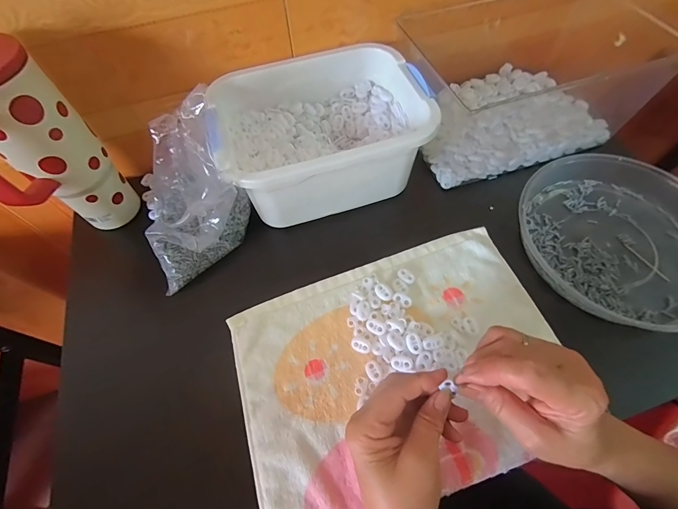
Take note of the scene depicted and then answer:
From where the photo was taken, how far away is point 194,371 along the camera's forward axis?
0.491 metres

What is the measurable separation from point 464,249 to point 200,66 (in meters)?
0.399

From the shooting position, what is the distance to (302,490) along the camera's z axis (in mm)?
305

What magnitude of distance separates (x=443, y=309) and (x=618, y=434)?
0.578 ft

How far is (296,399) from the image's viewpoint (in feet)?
1.121

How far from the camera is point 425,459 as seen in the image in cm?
22.9

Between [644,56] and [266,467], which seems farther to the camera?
[644,56]

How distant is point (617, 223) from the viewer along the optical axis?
0.437 meters

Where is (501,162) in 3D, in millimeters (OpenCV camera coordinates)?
(225, -128, 465)

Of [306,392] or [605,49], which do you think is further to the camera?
[605,49]

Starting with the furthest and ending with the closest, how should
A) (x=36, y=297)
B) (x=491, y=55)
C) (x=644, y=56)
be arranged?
(x=36, y=297) → (x=491, y=55) → (x=644, y=56)

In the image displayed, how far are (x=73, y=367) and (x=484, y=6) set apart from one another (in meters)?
0.691

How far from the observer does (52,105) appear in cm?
33.4

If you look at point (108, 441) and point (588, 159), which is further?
point (588, 159)

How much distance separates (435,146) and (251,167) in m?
0.271

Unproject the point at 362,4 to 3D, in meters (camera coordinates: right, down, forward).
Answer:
(0.028, -0.305, 0.411)

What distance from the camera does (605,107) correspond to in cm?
48.7

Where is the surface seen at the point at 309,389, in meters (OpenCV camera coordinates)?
(-0.030, 0.139, 0.347)

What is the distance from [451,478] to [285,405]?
16.7cm

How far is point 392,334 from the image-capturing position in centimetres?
35.8

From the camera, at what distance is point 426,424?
24.9 cm

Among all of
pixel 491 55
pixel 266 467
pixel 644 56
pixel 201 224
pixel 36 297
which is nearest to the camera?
pixel 266 467

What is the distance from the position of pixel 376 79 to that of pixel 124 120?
1.134 feet
